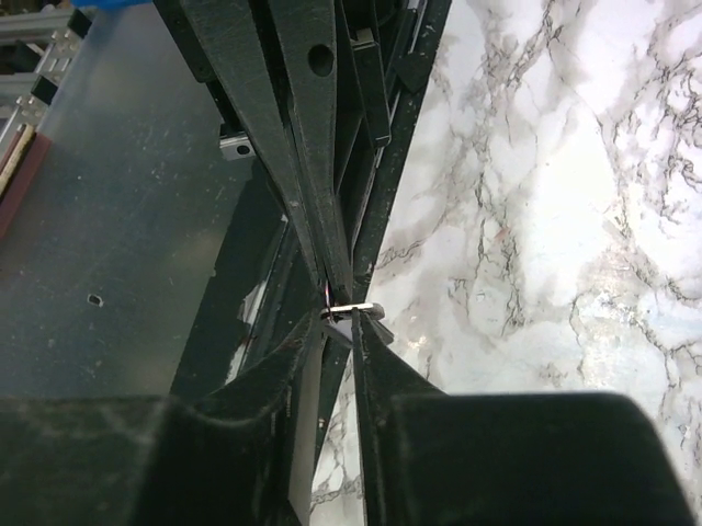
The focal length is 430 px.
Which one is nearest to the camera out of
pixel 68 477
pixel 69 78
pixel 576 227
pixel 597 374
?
pixel 68 477

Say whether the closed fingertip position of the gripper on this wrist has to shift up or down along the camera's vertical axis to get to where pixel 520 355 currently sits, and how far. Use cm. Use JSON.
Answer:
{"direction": "down", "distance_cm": 4.1}

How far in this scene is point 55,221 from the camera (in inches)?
20.05

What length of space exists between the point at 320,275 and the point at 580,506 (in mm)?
127

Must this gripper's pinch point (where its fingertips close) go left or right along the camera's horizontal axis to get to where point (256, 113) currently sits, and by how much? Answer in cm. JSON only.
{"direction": "left", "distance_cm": 2.6}

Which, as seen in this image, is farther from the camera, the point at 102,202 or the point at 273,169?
the point at 102,202

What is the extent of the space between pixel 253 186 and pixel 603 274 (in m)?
0.307

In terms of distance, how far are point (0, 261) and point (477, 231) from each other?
0.559 metres

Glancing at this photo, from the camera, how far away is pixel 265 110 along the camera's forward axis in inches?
5.54

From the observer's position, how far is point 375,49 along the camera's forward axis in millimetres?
163

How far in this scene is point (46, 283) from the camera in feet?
1.569

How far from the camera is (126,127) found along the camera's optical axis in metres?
0.522

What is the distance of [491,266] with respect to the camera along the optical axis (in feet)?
1.038

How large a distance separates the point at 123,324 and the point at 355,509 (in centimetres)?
28.2

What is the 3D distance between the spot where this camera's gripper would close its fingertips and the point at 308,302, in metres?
0.212

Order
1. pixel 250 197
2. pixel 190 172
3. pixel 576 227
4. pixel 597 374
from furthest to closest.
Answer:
1. pixel 190 172
2. pixel 250 197
3. pixel 576 227
4. pixel 597 374

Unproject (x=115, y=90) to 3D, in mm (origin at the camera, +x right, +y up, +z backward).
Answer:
(-312, 229, -557)

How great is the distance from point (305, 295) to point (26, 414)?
329mm

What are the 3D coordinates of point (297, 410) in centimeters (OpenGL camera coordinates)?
(-1.3, -3.3, -9.8)

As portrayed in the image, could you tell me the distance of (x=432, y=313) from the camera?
0.320 m

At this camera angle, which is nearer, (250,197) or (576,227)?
(576,227)

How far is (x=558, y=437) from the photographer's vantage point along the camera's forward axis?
0.105 feet

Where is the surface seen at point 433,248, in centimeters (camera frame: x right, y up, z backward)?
(6.2, 1.3, -33.7)

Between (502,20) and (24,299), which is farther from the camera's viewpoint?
(24,299)

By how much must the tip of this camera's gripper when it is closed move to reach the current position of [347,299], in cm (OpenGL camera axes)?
(0.4, 0.7, -0.6)

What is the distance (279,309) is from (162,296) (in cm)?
13.0

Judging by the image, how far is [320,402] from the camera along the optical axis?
1.084 feet
